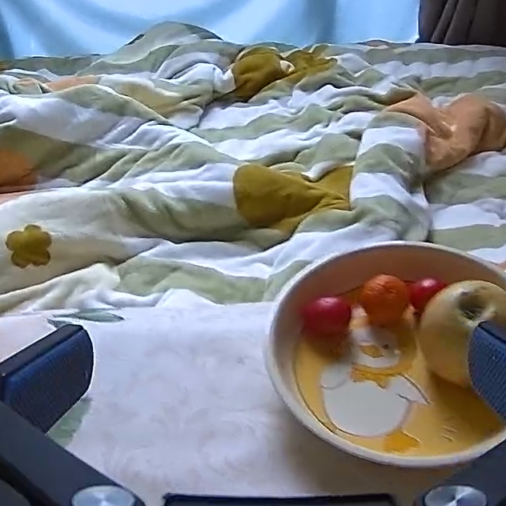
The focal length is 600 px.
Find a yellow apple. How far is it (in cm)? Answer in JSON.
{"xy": [455, 316], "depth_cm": 35.7}
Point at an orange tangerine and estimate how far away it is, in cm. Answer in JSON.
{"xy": [385, 298], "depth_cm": 41.1}
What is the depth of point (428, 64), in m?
1.265
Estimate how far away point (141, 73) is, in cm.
120.4
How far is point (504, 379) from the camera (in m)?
0.118
